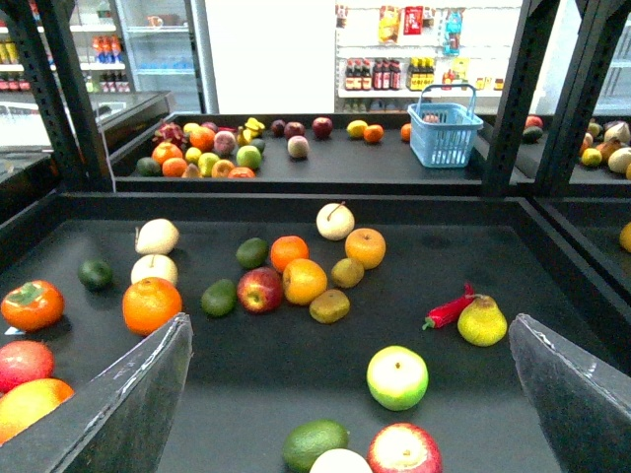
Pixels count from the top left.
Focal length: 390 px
(1) From the camera's point of view, which is nearer: the orange or the lemon? Return JSON.
Solution: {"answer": "lemon"}
(2) Would you say the shelf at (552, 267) or the red apple is farther from the camera? Return JSON.
Solution: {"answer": "shelf"}
(3) How wide must the gripper open to fit around the lemon in millimetres? Return JSON.
Solution: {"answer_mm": 68}
(4) What does the red apple measure across in millimetres? Return JSON.
Solution: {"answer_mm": 79}
